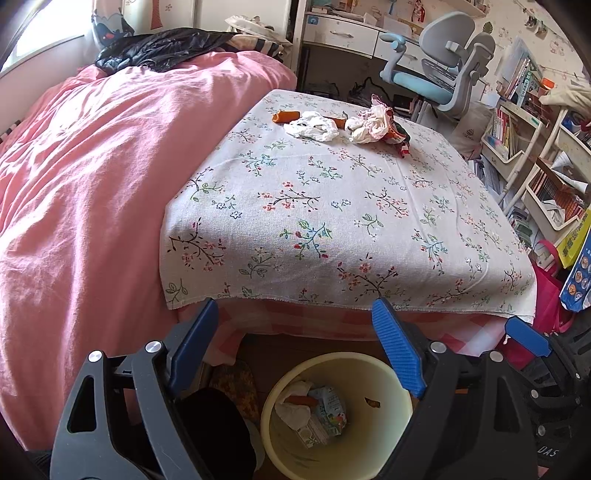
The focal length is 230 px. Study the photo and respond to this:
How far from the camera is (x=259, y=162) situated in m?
0.252

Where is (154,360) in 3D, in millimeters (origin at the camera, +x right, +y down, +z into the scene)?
(-49, 42, 60)

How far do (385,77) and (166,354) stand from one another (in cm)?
113.2

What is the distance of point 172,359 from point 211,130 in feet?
0.983

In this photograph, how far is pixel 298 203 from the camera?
21.0cm

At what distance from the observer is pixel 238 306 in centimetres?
29.5

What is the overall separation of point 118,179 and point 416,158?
43.6 centimetres

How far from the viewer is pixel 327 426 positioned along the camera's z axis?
349mm

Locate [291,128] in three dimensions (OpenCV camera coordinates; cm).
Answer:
(-0.4, -17.0, 31.8)

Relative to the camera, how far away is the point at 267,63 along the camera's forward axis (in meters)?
0.598

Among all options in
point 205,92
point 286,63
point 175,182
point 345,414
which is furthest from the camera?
point 286,63

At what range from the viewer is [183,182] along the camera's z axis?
0.215 metres

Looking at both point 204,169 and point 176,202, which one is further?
point 204,169

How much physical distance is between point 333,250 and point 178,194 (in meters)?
0.156

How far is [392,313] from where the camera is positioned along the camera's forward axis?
9.3cm

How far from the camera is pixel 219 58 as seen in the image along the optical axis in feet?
1.711

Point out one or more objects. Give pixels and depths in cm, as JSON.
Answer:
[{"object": "pale yellow bin", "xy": [401, 403], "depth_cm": 24.8}]

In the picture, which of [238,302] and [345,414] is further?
[345,414]
